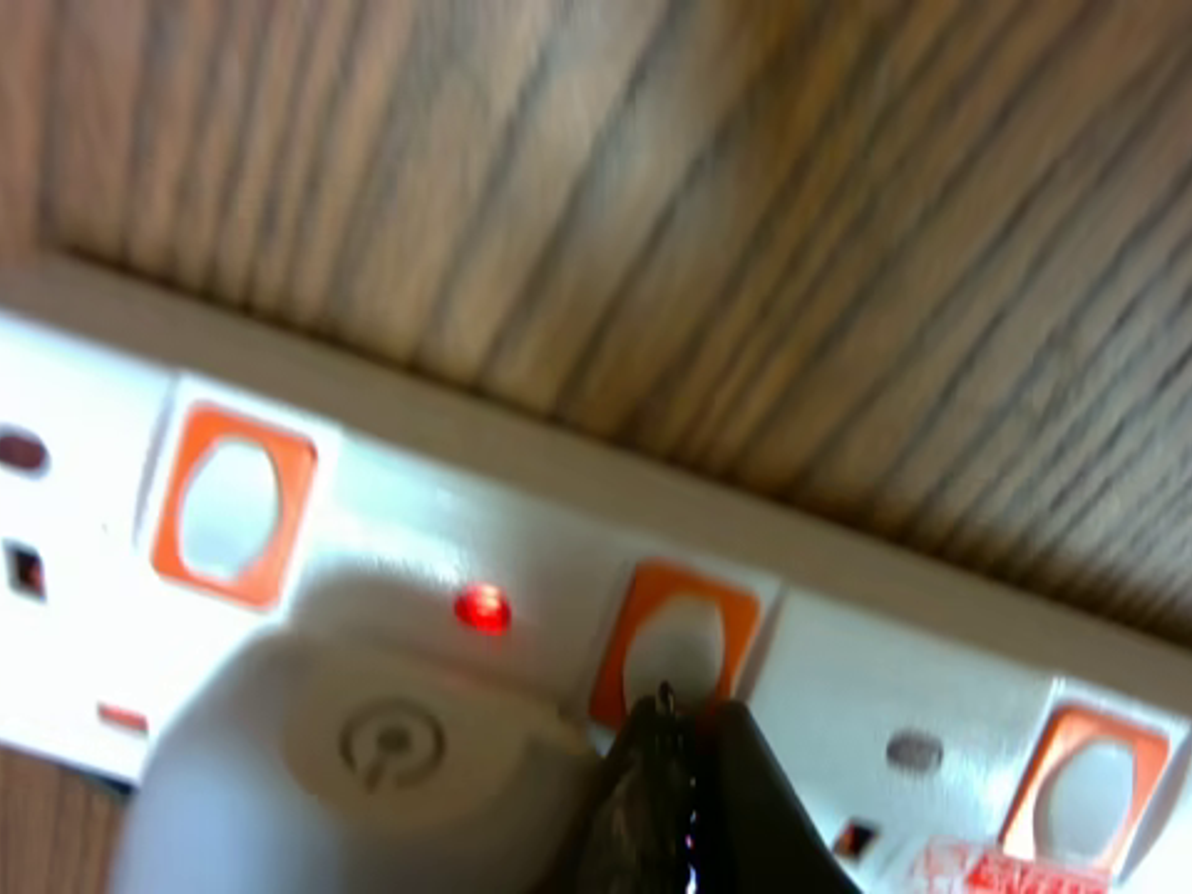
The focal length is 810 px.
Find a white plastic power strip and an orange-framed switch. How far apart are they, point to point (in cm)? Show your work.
White plastic power strip: pixel (972, 716), depth ≈ 9.6 cm
Orange-framed switch: pixel (214, 433), depth ≈ 9.0 cm
Offset in the image plane ≈ 9.3 cm
Depth offset = 9.6 - 9.0 = 0.6 cm
Straight-line distance = √(offset in the image plane² + depth offset²) = √(9.3² + 0.6²) = 9.3 cm
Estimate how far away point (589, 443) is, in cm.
10.6
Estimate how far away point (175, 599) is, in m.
0.096
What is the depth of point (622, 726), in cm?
8.8
